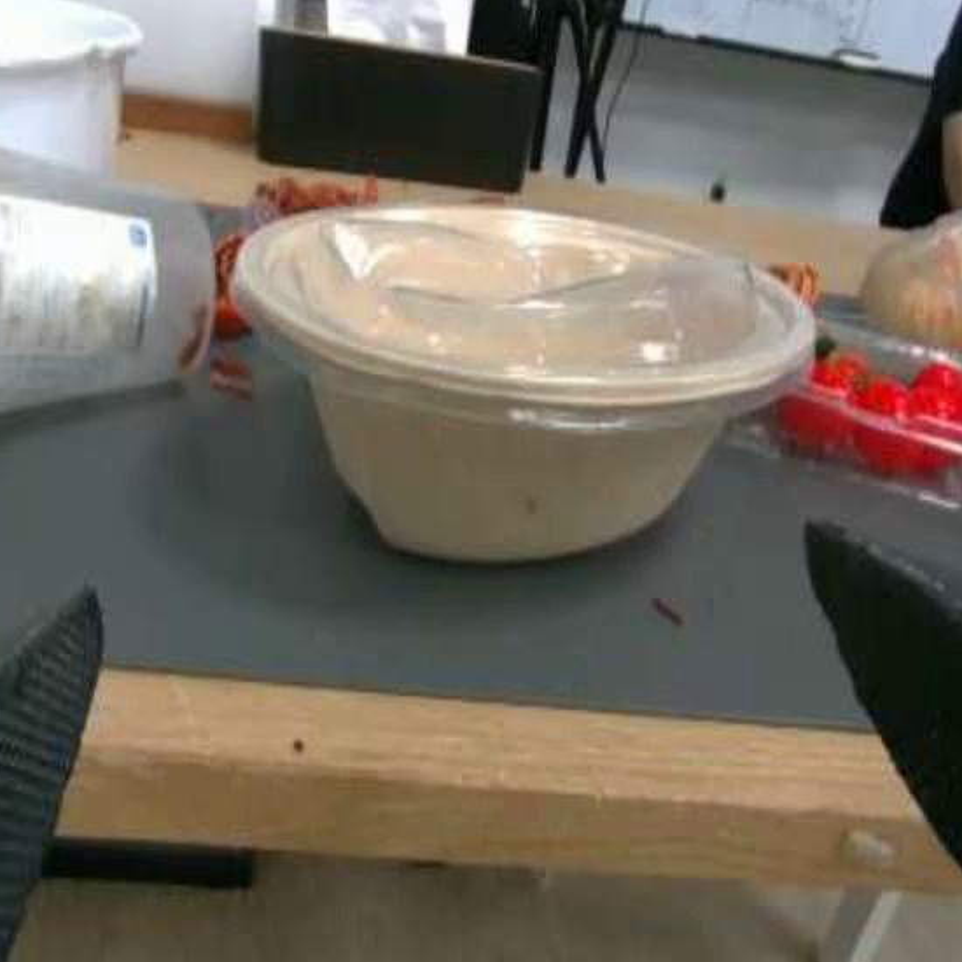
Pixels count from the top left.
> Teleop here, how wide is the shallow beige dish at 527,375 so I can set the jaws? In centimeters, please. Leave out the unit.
14.1
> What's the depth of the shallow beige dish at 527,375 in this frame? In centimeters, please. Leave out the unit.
22.1
